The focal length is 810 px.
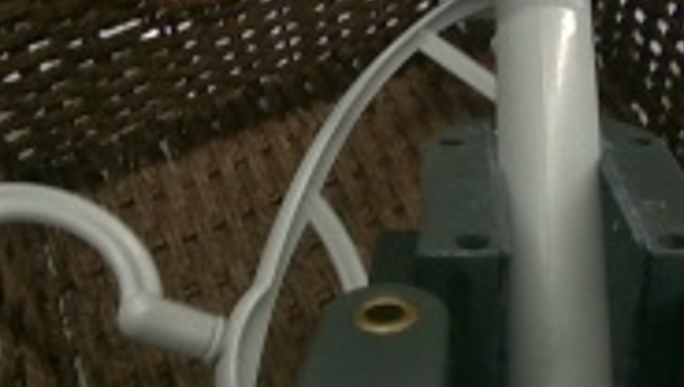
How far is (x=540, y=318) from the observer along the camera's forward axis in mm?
89

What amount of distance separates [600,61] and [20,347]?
0.25 meters

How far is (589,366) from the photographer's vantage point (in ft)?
0.28

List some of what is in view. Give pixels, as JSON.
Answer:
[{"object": "hanger", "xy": [548, 146]}]

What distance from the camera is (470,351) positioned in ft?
0.26

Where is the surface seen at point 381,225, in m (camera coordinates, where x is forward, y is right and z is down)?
(0.328, 0.017, 0.012)

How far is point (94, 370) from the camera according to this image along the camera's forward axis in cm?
31.0

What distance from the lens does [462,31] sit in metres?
0.38

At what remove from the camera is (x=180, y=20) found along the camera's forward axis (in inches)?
12.78

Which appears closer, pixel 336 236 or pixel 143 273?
pixel 143 273

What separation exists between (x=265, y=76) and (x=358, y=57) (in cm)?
4.4

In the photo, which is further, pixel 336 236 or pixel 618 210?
pixel 336 236

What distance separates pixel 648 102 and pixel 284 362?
0.18 metres

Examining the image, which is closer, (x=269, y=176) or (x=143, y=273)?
(x=143, y=273)

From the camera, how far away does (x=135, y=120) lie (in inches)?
13.91

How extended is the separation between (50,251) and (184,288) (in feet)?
0.19

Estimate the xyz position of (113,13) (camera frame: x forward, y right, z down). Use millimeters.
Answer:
(309, -82, -67)

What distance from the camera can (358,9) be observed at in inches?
13.94
